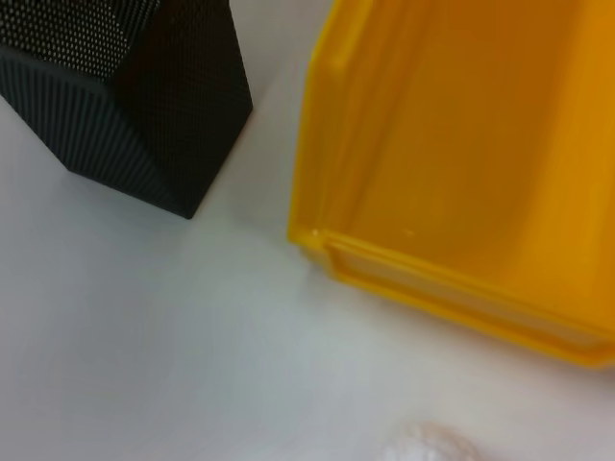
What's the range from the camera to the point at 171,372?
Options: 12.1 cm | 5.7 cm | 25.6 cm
25.6 cm
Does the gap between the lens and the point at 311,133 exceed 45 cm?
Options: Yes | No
No
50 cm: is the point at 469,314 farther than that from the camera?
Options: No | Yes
No
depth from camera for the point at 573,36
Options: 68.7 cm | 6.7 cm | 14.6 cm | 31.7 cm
31.7 cm
